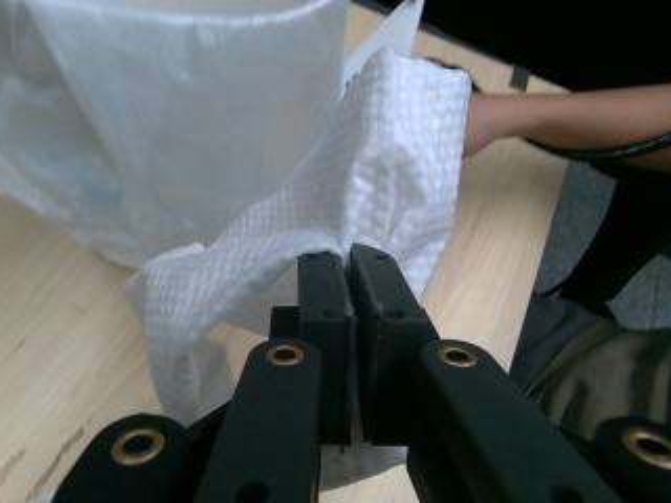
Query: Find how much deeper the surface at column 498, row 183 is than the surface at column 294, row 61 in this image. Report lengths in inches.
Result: 11.7 inches
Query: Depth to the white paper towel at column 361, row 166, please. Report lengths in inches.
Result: 5.0 inches
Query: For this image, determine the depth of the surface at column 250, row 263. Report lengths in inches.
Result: 5.2 inches
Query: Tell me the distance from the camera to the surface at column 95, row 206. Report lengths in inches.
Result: 9.2 inches
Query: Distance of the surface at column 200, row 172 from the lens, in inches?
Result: 8.4 inches
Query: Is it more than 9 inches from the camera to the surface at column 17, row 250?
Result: yep
